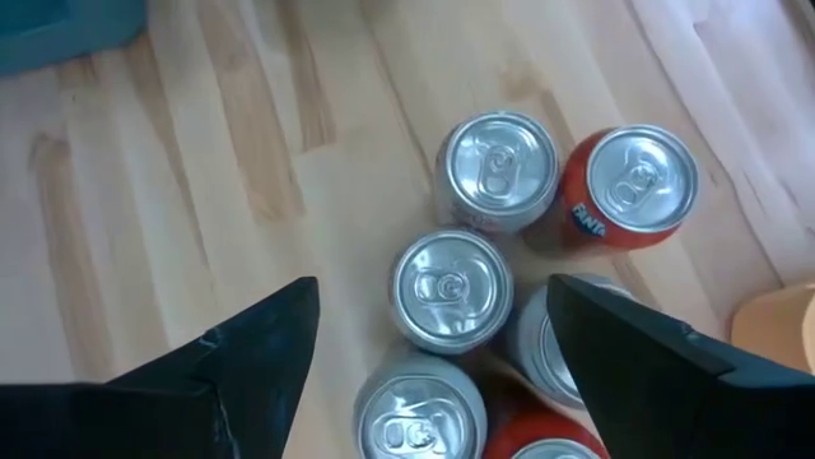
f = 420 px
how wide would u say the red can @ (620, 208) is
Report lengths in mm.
I'd say 59 millimetres.

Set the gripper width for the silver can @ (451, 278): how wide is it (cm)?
Maybe 5.9 centimetres.

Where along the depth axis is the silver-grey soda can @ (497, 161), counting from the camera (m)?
The camera is 0.204 metres from the silver-grey soda can @ (497, 161).

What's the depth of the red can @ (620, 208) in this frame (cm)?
It's roughly 19.8 centimetres from the lens.

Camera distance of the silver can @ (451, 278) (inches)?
7.7 inches, roughly.

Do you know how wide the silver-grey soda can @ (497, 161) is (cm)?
Approximately 6.0 centimetres.

